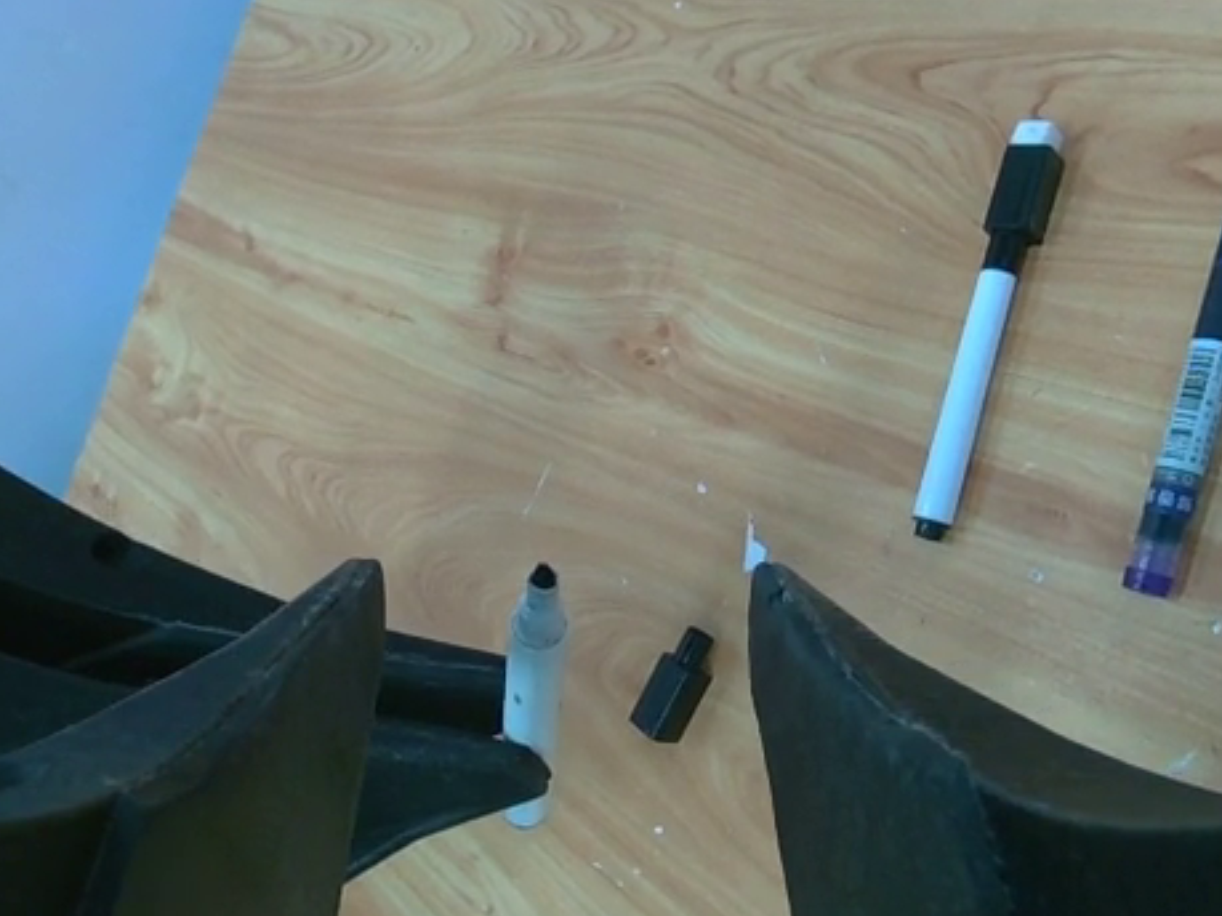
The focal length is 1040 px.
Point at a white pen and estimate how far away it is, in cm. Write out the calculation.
Location: (1034, 163)
Edges: (926, 539), (1045, 122)
Size in the image = √((1045 - 926)² + (539 - 122)²) = 434 px
True size ≈ 11.0 cm
Distance = focal length × true size / size in the image = 1040 × 11.0 / 434 = 26.4 cm
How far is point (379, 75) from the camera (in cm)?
50.7
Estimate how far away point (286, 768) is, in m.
0.099
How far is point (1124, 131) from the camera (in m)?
0.260
